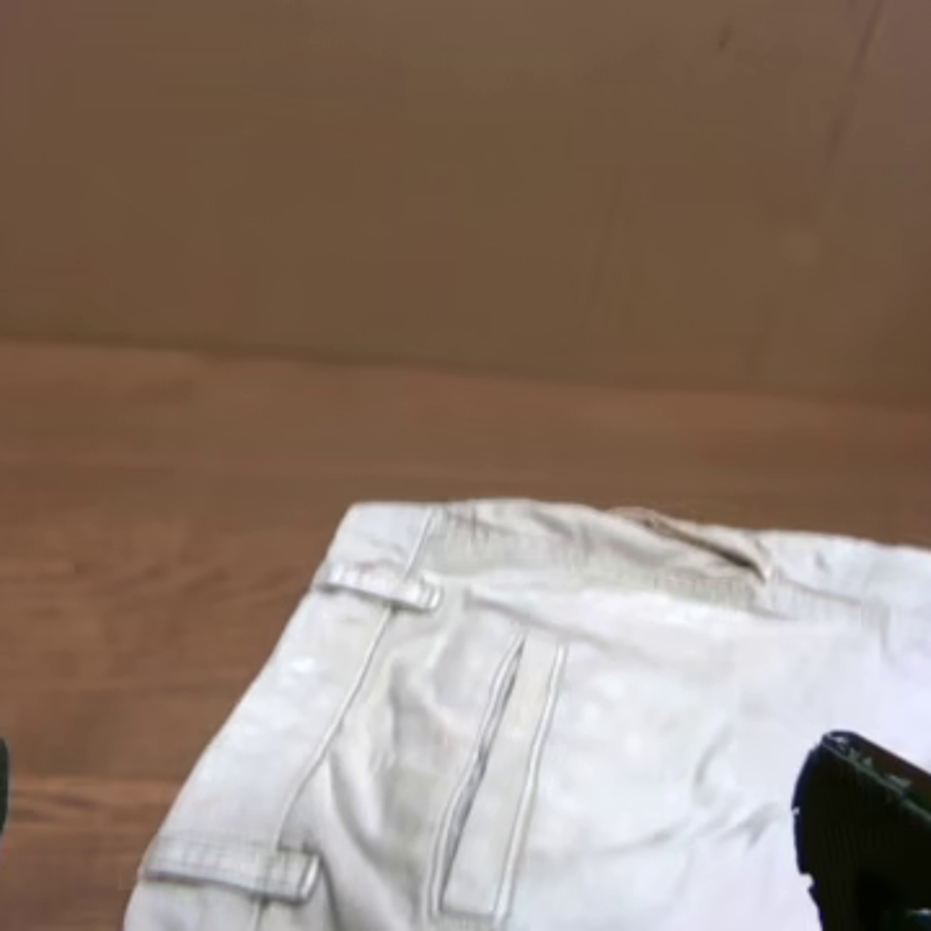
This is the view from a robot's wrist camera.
Along the direction of approach, how far does the cloth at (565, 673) lie ahead of the tips? (in cm) Return JSON.
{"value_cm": 18.6}
Is the cloth on the gripper's right or left side? Return JSON.
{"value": "right"}
